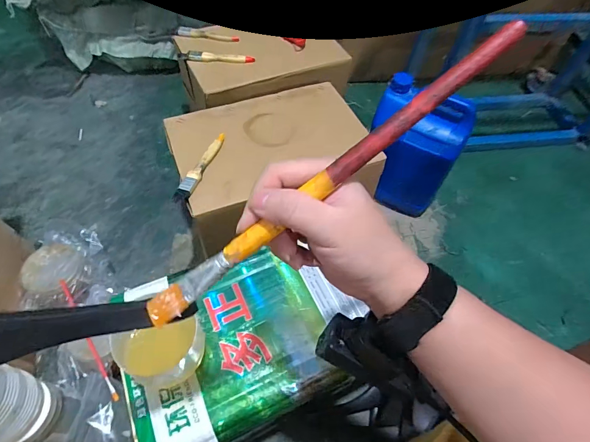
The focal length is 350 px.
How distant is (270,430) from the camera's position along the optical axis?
601 mm

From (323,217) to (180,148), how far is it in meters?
0.489

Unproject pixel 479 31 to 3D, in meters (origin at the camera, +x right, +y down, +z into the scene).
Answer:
(0.339, -0.348, 0.645)

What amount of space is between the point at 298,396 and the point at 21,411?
34.9cm

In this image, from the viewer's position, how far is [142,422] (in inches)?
16.07

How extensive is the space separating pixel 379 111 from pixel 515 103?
0.693 metres

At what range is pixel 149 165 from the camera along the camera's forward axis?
2.998ft

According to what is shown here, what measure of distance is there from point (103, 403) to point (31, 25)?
129.1cm

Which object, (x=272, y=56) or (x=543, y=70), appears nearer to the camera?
(x=272, y=56)

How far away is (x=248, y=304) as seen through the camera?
1.576 ft

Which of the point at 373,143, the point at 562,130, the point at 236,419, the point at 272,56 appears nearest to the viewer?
the point at 373,143

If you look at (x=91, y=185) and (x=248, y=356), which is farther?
(x=91, y=185)

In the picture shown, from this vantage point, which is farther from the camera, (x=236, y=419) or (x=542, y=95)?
(x=542, y=95)

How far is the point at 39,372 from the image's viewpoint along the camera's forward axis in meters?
0.655

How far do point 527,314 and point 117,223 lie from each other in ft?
3.203

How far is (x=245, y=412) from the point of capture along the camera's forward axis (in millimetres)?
419

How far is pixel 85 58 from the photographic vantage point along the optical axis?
1.082m

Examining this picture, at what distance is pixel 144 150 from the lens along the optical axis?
36.93 inches

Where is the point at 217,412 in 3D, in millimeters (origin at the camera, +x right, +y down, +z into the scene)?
(-91, 226, 413)

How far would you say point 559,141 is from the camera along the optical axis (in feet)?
3.250

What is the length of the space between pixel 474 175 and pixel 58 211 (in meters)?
1.033

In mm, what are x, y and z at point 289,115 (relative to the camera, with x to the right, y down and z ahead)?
(-10, -204, 678)

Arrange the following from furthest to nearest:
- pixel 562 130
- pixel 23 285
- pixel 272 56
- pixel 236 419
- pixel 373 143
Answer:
1. pixel 562 130
2. pixel 272 56
3. pixel 23 285
4. pixel 236 419
5. pixel 373 143
